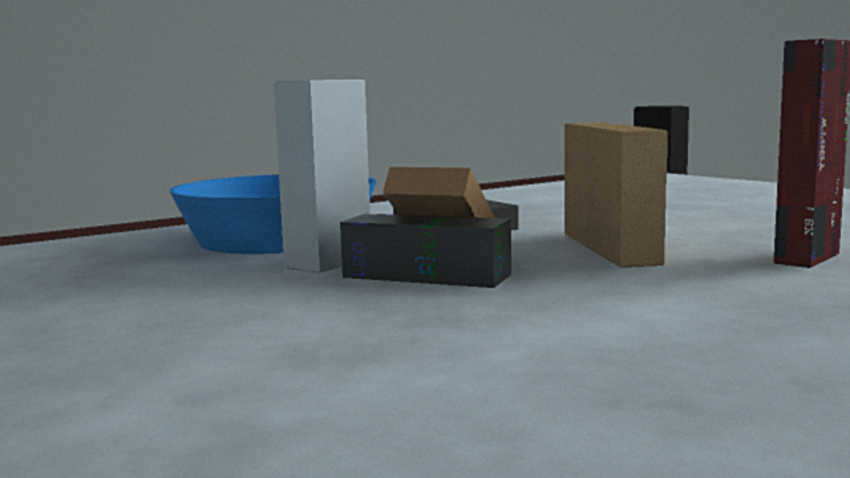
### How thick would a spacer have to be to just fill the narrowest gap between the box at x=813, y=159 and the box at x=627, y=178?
0.061 metres.

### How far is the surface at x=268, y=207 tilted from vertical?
23°.

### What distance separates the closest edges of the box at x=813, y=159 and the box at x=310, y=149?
0.234 metres.

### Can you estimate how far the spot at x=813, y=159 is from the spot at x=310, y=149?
0.274 metres.

